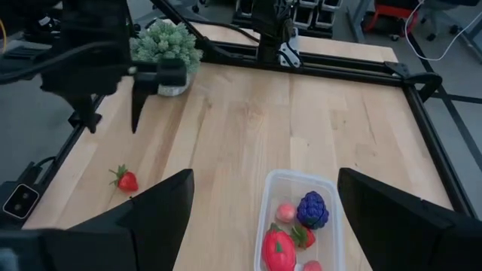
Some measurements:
What lateral direction in this image must the pink fruit @ (287,210) travel to become aligned with the gripper?
(A) right
(B) left
Answer:
(B)
If the goal is alignment with the small strawberry @ (302,235), is the correct sideways move for the gripper right or left?
(A) left
(B) right
Answer:
(B)
Camera directions only: what left/right, up/down and forward/back move takes the large red fruit @ (279,254) to the small strawberry @ (302,235)?
(A) 4 centimeters right, 1 centimeter up, 3 centimeters forward
(B) 4 centimeters left, 1 centimeter up, 3 centimeters forward
Answer:
(A)
Would advancing the gripper 30 centimeters along its pointing direction carry the fingertips beyond the point level with the pink fruit @ (287,210)?
(A) No
(B) Yes
Answer:
(B)
Relative to where the large red fruit @ (279,254) is in the frame, is the pink fruit @ (287,210) up or down?
(A) down
(B) up
Answer:
(B)
